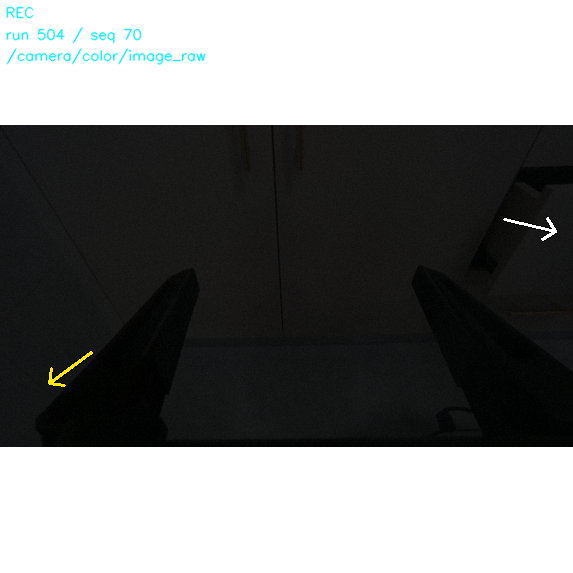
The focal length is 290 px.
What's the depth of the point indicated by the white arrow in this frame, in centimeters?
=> 49.6 centimeters
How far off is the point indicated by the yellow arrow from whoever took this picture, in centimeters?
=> 65.0 centimeters
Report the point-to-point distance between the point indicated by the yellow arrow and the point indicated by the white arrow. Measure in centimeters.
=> 105.4 centimeters
